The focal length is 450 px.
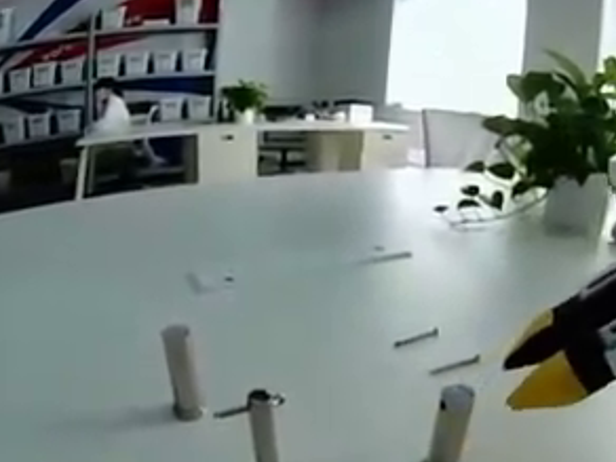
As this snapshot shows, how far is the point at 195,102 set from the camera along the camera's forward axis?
16.399ft

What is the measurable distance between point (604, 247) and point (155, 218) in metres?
0.828

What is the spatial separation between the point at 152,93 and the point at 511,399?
5.241m

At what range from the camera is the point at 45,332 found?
39.6 centimetres

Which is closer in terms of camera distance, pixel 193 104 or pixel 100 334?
pixel 100 334

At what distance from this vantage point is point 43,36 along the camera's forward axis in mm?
4237

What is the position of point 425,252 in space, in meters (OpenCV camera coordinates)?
(0.168, 0.029, 0.626)

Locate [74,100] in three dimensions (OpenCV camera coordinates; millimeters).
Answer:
(-2690, -1554, 4484)

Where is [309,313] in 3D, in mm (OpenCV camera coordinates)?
(1, 82, 445)

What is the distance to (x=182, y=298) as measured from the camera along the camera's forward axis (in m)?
0.473

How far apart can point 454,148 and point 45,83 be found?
4687 mm

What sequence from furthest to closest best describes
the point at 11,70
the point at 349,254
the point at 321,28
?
1. the point at 321,28
2. the point at 11,70
3. the point at 349,254

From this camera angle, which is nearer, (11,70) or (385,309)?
(385,309)

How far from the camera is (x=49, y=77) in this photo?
14.187 feet

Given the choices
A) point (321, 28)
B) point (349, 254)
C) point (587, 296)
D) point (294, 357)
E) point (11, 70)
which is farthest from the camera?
point (321, 28)

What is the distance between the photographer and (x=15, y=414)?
274mm

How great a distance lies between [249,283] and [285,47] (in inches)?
211.85

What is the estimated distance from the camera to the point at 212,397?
0.313 m

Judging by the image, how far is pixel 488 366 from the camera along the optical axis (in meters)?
0.350

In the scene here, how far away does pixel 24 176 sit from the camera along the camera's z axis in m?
4.391

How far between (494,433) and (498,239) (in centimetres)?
49.5

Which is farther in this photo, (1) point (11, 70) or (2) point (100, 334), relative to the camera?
(1) point (11, 70)

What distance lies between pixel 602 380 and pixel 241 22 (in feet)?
18.514
